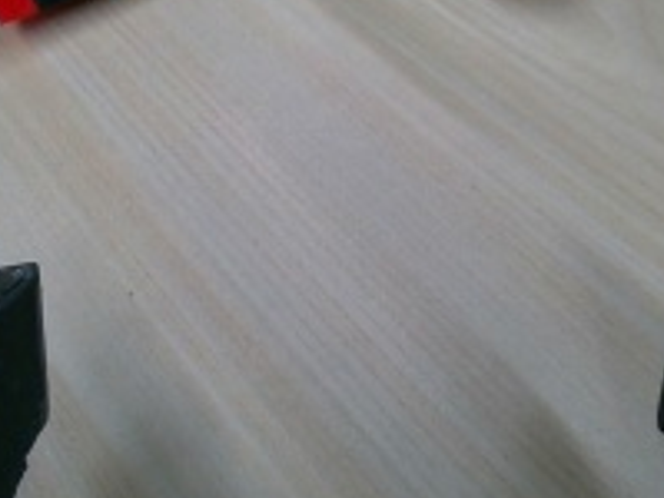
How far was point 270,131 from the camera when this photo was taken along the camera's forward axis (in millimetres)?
141

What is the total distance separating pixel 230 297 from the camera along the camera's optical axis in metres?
0.124

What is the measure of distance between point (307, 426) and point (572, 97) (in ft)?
0.286

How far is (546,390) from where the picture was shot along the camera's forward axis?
0.121 m

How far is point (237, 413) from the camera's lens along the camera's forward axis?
11.5cm

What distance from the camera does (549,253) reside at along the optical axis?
133 mm

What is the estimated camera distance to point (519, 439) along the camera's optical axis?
4.59 inches

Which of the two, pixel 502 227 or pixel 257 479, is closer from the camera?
pixel 257 479

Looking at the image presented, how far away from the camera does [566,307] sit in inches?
5.05

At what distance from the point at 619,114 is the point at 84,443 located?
0.119 meters

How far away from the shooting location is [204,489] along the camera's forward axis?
109 mm

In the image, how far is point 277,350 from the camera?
0.120 m

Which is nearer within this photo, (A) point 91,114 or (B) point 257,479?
(B) point 257,479

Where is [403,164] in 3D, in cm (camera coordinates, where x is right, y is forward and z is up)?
(1.3, 14.0, 1.6)

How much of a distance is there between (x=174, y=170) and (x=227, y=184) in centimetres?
1.1

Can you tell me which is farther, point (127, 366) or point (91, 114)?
point (91, 114)

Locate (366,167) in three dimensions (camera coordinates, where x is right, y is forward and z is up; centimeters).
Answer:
(0.6, 13.9, 1.6)

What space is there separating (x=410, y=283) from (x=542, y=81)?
0.184ft

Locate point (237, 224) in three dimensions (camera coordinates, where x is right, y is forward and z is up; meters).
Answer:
(-0.017, 0.131, 0.005)

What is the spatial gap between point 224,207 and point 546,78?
0.073 m
